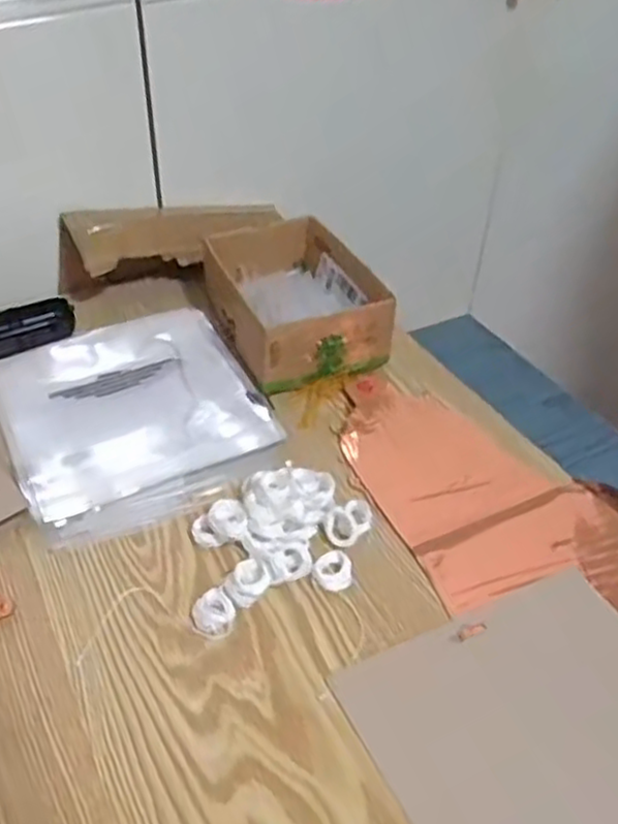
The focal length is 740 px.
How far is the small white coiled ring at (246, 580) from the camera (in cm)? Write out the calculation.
Opposite edges: (264, 564), (231, 599)
Actual span ≈ 3.3 cm
Span in pixels = sqrt((264 - 231)^2 + (599 - 564)^2) = 48 px
Depth = focal length * actual span / span in pixels = 740 * 3.3 / 48 = 50.9 cm
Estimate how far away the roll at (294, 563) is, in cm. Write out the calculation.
Opposite edges: (277, 574), (311, 554)
Actual span ≈ 2.7 cm
Span in pixels = sqrt((311 - 277)^2 + (574 - 554)^2) = 39 px
Depth = focal length * actual span / span in pixels = 740 * 2.7 / 39 = 51.2 cm
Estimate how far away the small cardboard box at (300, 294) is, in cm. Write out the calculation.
Opposite edges: (218, 320), (380, 279)
Actual span ≈ 15.8 cm
Span in pixels = sqrt((380 - 218)^2 + (320 - 279)^2) = 167 px
Depth = focal length * actual span / span in pixels = 740 * 15.8 / 167 = 70.0 cm
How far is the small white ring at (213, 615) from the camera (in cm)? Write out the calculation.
Opposite edges: (214, 587), (214, 637)
Actual span ≈ 3.3 cm
Span in pixels = 637 - 587 = 50 px
Depth = focal length * actual span / span in pixels = 740 * 3.3 / 50 = 48.8 cm
